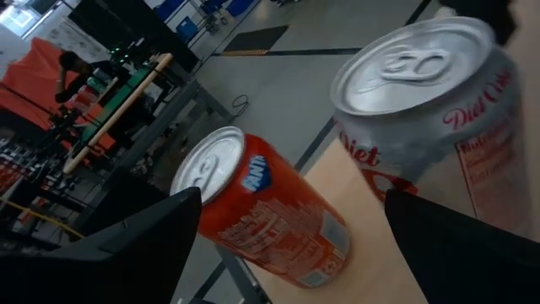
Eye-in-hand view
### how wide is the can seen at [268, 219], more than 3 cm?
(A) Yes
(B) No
A

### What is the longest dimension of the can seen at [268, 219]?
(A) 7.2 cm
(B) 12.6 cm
B

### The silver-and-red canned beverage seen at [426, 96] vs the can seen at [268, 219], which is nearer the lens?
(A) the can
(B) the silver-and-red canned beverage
B

